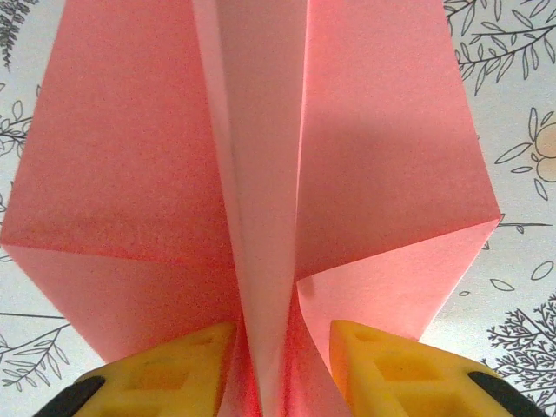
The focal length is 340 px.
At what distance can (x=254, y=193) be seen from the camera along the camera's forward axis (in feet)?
0.239

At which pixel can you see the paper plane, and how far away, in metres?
(260, 156), 0.073 metres

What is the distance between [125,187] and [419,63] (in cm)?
7.9

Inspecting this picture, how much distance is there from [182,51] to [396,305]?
3.43 inches

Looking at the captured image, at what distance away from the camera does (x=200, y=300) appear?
3.22 inches

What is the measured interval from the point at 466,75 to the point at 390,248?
0.168ft

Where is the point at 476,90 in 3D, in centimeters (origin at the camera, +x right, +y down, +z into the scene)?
(5.3, -3.2, 9.1)

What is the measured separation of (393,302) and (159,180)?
2.73 inches

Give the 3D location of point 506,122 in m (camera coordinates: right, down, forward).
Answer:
(0.062, -0.023, 0.092)

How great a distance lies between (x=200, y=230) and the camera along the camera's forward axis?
0.079 metres

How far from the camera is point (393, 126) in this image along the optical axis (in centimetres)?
8.6

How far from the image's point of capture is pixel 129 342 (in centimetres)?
8.9

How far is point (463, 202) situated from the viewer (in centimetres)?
8.6

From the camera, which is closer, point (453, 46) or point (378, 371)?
point (378, 371)

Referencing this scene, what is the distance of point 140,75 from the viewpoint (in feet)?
0.273

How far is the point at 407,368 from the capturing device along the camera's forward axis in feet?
0.235

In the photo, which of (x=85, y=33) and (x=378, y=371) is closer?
(x=378, y=371)
